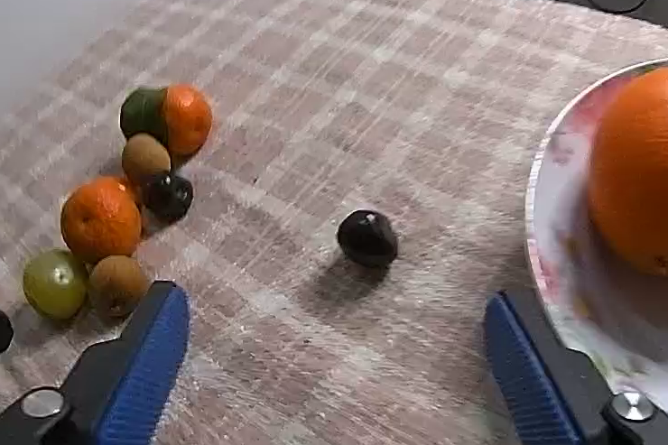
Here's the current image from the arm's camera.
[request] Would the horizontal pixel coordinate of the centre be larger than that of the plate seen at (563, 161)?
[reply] no
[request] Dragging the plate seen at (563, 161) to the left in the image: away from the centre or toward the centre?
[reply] toward the centre
